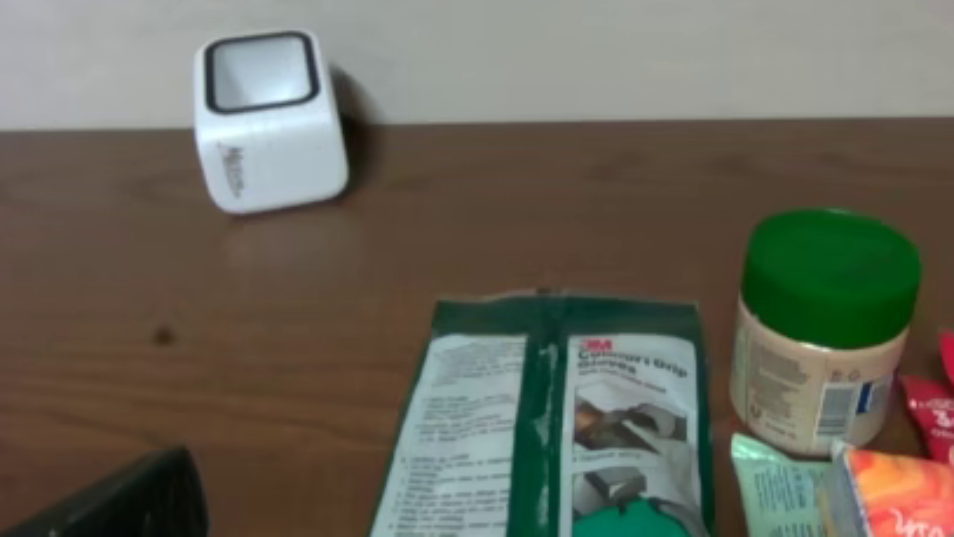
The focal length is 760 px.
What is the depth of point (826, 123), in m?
0.609
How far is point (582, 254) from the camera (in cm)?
45.3
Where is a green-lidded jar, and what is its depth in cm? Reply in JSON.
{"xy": [833, 266], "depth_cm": 28.8}
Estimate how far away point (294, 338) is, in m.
0.391
